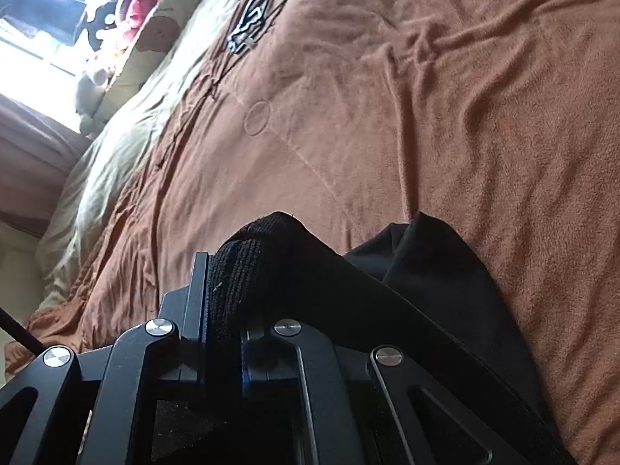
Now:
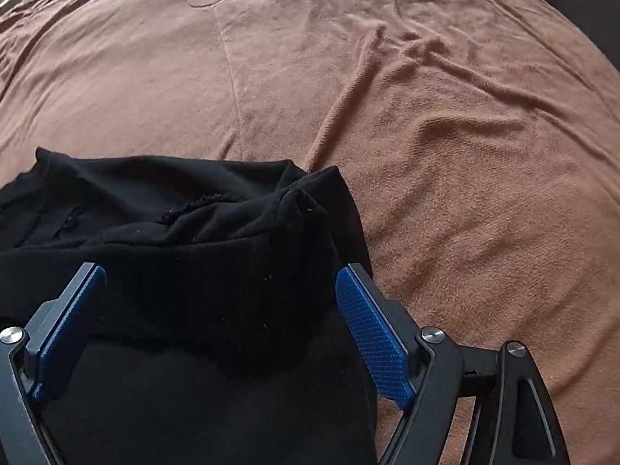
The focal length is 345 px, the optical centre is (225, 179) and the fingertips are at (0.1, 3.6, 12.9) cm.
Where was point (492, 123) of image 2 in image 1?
[511, 64]
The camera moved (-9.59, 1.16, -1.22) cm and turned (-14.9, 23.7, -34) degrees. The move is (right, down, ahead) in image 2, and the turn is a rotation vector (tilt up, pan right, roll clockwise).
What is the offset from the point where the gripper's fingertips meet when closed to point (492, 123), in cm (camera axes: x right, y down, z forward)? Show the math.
Match in image 1: (511, 64)
Lens distortion: too large to triangulate
Depth by eye ≈ 21.4 cm
Right of the camera ≈ 21.6 cm
Down from the camera ≈ -4.5 cm
Offset = (right, down, depth) - fingertips = (21.6, -4.5, 21.4) - (0.1, 3.6, 12.9) = (21.5, -8.1, 8.5) cm
Would closing now pinch that exact spot? no
